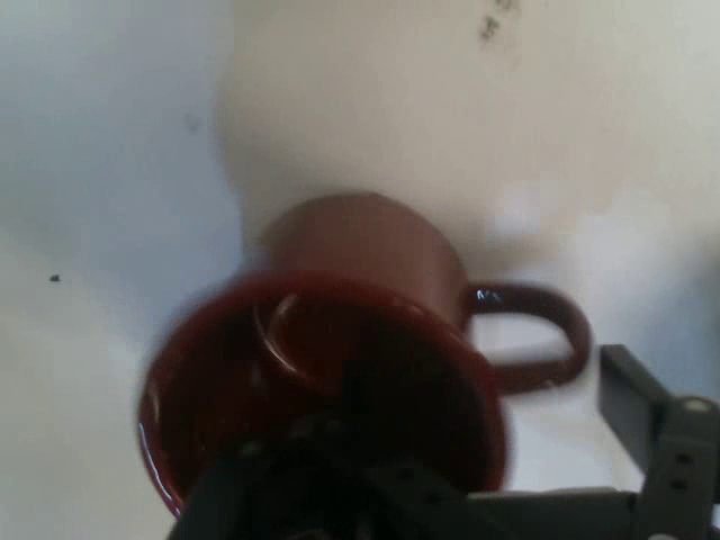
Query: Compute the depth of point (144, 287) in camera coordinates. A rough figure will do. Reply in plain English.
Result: Roughly 27 cm from the viewpoint.
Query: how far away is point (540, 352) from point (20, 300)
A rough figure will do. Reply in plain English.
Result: 21 cm
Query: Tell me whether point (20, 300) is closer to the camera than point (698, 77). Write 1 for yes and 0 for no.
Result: 0
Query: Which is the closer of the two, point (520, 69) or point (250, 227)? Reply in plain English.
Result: Point (520, 69) is closest.
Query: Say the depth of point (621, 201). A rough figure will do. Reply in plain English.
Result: Looks like 24 cm.
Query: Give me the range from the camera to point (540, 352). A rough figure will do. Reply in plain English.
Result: The camera is 27 cm from point (540, 352).
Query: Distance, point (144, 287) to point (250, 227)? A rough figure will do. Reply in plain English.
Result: Around 5 cm, point to point.
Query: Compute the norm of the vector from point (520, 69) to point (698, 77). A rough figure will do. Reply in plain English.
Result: 6 cm
